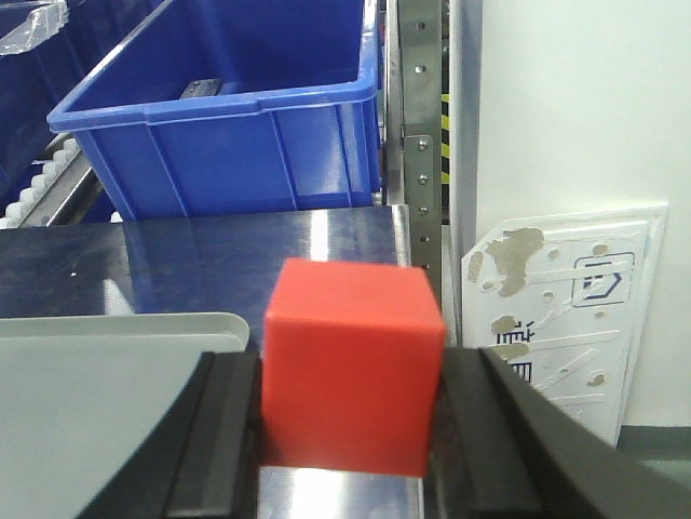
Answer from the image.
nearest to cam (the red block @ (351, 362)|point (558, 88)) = The red block @ (351, 362)
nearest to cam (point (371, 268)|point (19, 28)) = Point (371, 268)
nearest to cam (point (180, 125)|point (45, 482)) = Point (45, 482)
